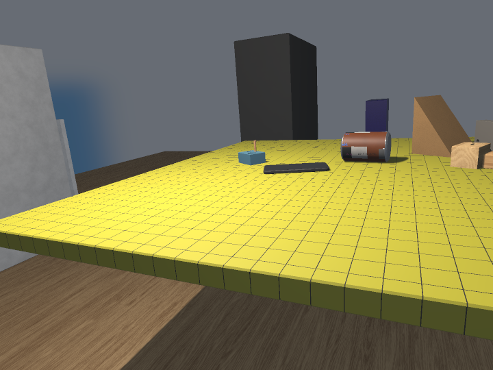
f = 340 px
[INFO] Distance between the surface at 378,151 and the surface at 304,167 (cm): 18.3 centimeters
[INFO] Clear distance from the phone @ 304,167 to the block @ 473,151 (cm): 25.6 centimeters
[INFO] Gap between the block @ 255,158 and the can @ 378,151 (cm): 20.2 centimeters
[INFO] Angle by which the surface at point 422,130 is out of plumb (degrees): 0°
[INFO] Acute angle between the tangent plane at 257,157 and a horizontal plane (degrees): 89°
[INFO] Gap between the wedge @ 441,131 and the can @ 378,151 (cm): 10.2 centimeters
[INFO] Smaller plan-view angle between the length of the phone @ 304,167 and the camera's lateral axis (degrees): 5°
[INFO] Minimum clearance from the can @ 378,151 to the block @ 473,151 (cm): 13.0 centimeters
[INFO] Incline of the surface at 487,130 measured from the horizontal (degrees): 90°
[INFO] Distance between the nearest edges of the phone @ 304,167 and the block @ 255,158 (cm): 6.6 centimeters
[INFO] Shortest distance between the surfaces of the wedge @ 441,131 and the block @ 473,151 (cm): 5.0 centimeters
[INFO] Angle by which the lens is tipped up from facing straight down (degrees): 76°
